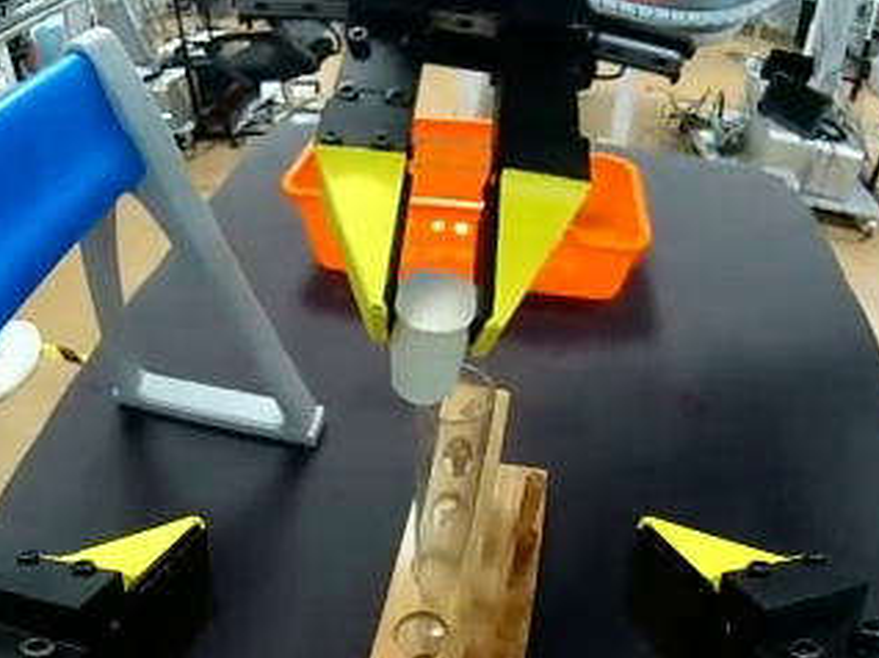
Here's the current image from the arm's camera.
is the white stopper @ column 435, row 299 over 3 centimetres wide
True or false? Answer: false
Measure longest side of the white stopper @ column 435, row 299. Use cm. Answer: 3.2 centimetres
